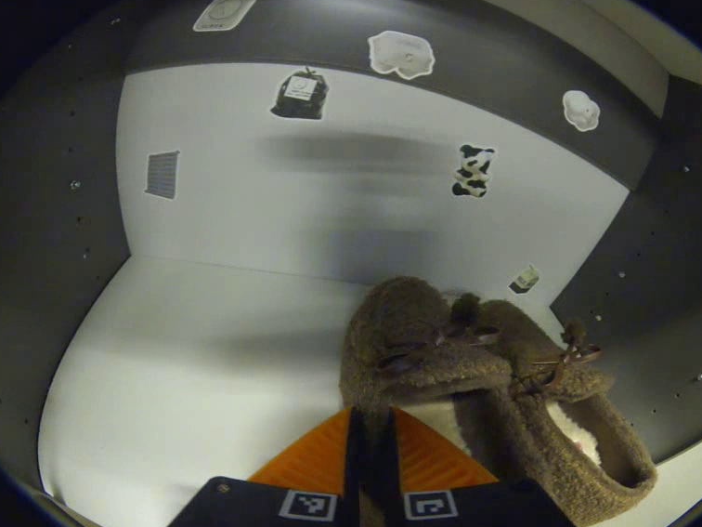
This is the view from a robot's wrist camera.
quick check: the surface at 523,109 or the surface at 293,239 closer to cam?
The surface at 523,109.

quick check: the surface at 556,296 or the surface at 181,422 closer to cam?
The surface at 181,422.

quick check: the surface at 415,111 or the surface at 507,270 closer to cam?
The surface at 415,111.

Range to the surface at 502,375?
4.7 inches.

